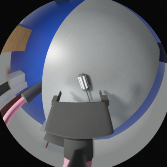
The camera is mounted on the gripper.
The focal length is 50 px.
Operator: Range to the screwdriver near (83, 83)?
Robot: 140 millimetres
Operator: Range to the surface at (124, 53)?
Robot: 117 millimetres
Operator: Range to the surface at (90, 50)?
Robot: 126 millimetres
Operator: Range to the surface at (48, 88)?
Robot: 176 millimetres
Operator: Range to the surface at (87, 72)?
Robot: 148 millimetres
Operator: Range to the surface at (35, 77)?
Robot: 1045 millimetres
Operator: What depth does the camera see the surface at (75, 28) at?
Robot: 101 millimetres
Operator: I'd like the distance from the camera to the surface at (90, 76).
Robot: 152 millimetres
